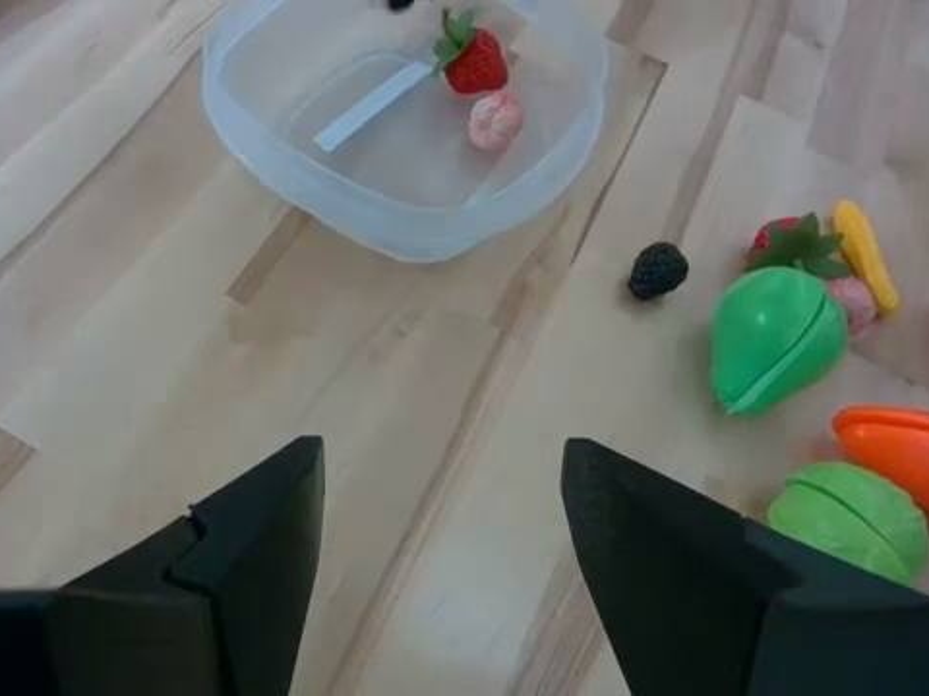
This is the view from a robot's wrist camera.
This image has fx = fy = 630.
Getting the TCP in line with the strawberry located at (479, 57) takes 1.3in right and 3.5in up.
The strawberry located at (479, 57) is at a depth of 12.3in.
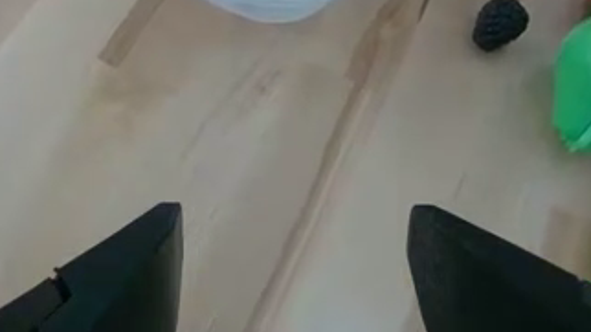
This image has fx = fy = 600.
Getting the TCP in line with the blackberry takes 4.4in right and 0.2in up.
The blackberry is at a depth of 11.2in.
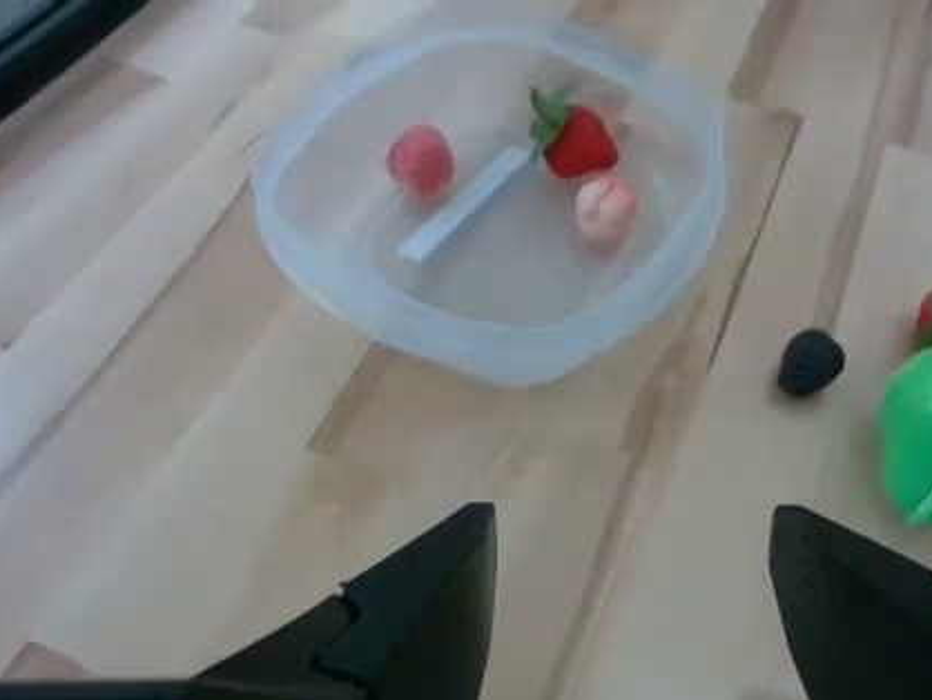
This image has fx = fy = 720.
Getting the TCP in line with the strawberry located at (578, 137) takes 0.3in left and 2.3in up.
The strawberry located at (578, 137) is at a depth of 12.4in.
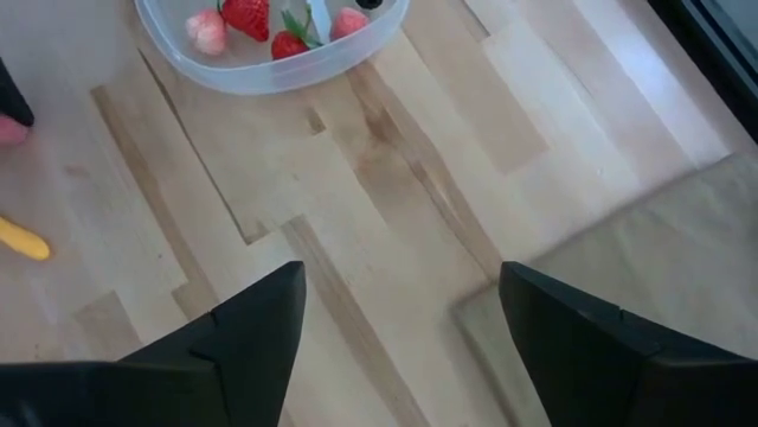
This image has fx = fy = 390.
The flat brown board located at (641, 237) is at a depth of 10.5in.
